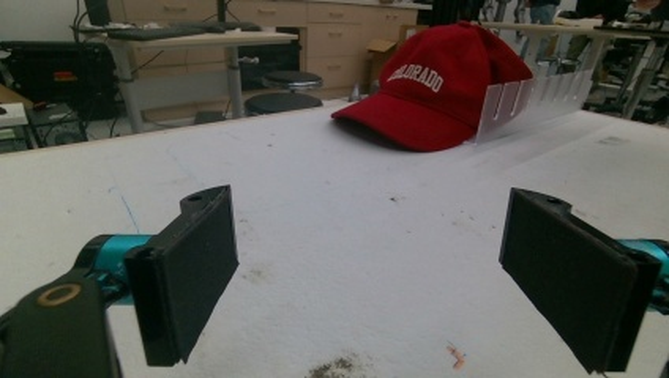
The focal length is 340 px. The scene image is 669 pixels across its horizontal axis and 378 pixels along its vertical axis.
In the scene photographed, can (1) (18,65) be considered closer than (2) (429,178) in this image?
No

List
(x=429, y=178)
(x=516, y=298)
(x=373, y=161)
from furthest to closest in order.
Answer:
(x=373, y=161), (x=429, y=178), (x=516, y=298)

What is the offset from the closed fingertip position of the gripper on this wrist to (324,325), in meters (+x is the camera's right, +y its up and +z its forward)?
(-0.015, -0.058, 0.050)

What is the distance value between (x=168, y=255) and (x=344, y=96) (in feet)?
10.687

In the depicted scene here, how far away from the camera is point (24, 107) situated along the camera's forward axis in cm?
134.7

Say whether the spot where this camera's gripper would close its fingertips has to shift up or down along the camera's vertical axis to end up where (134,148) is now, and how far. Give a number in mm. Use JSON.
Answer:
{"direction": "up", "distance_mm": 48}

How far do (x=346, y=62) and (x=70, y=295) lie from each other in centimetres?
320.8

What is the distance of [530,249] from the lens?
0.295 feet

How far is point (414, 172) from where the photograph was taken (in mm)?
320

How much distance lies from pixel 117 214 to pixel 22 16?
2.732m

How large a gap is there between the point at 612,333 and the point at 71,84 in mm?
2798

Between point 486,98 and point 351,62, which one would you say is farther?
point 351,62

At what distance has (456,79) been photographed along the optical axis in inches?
15.96

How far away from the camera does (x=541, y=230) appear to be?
3.38 inches

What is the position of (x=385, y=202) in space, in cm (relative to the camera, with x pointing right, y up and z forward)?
(4.0, -1.0, 26.8)

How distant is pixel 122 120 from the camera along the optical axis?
2336 millimetres

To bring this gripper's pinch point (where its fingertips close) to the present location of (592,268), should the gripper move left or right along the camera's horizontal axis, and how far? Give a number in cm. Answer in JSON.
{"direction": "right", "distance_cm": 4.3}

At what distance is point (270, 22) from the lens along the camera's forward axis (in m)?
2.527

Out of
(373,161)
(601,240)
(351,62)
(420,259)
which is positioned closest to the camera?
(601,240)

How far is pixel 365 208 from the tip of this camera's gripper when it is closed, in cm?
14.6

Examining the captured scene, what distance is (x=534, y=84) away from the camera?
1.359 ft

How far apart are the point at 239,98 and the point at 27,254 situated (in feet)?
6.093

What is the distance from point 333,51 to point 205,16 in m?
1.081

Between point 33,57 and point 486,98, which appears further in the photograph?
point 33,57

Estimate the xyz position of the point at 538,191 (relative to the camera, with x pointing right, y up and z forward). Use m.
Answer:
(0.179, -0.002, 0.299)

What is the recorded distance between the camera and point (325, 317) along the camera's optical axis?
0.167 meters

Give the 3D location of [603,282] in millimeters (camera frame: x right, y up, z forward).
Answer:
(52, -18, 66)
